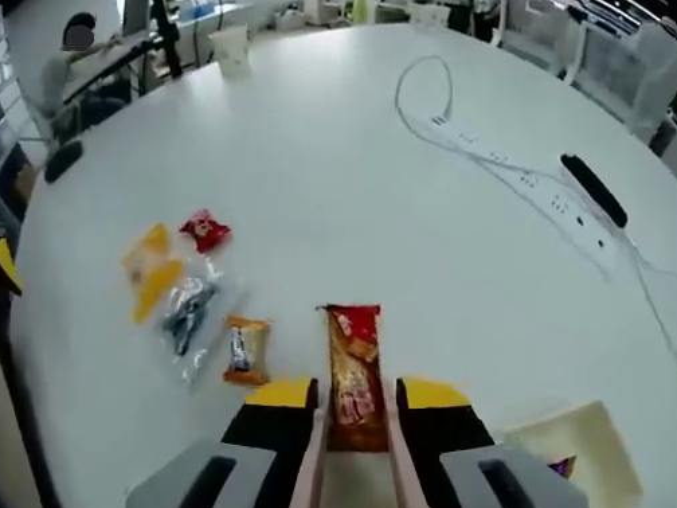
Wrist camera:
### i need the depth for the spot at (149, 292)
Estimated at 6.5 inches.

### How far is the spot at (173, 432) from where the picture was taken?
The spot at (173, 432) sits about 5.2 inches away.

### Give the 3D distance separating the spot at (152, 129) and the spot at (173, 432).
~15.2 inches

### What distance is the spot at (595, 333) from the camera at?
The depth is 5.9 inches.

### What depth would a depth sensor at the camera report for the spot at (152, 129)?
12.7 inches or so.

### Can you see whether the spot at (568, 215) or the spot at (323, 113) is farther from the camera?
That would be the spot at (323, 113).

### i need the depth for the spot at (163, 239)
It's roughly 7.7 inches from the lens.

